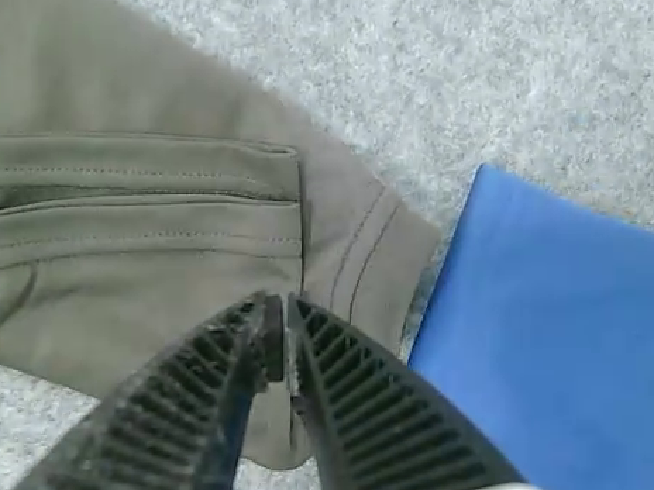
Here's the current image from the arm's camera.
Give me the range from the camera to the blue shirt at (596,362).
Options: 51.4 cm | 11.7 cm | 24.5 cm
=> 24.5 cm
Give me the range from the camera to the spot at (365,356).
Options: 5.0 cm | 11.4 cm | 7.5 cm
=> 11.4 cm
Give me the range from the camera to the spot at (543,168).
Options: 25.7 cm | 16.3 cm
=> 25.7 cm
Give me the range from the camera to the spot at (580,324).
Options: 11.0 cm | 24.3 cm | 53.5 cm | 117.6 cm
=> 24.3 cm
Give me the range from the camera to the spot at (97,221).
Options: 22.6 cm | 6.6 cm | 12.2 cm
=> 22.6 cm
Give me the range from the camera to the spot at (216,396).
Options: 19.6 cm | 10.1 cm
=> 10.1 cm
